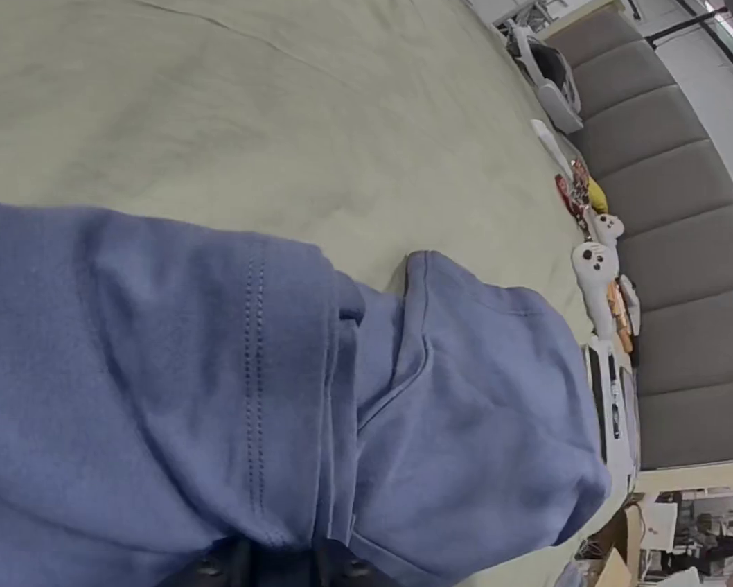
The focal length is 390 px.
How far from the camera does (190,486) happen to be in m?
0.083

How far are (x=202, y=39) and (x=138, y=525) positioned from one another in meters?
0.203

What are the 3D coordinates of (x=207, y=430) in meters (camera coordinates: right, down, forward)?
(-0.040, 0.034, 0.090)

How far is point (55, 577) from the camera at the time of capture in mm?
58

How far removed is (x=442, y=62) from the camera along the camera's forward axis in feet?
1.287

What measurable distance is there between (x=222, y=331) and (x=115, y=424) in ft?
0.121

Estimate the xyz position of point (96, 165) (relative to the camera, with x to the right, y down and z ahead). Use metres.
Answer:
(-0.083, -0.046, 0.104)

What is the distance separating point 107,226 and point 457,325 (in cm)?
14.8

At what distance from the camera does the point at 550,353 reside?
0.205 meters

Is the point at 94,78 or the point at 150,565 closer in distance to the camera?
the point at 150,565

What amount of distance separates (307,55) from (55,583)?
0.884 ft

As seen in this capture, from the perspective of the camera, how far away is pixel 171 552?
7.9cm

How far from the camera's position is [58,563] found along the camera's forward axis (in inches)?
2.38

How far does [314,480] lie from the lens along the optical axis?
0.316ft

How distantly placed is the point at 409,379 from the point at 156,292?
9.8cm

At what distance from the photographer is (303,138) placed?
17.7 cm

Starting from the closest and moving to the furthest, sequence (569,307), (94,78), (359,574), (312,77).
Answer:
(359,574) → (94,78) → (312,77) → (569,307)

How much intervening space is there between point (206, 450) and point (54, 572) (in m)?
0.055

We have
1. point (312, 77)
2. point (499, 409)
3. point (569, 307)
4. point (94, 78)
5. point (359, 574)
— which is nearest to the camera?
point (359, 574)

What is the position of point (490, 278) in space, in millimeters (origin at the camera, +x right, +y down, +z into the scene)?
(87, -13, 272)

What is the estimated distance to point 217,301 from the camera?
98 mm

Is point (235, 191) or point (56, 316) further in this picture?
point (235, 191)

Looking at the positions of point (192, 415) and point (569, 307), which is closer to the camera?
point (192, 415)
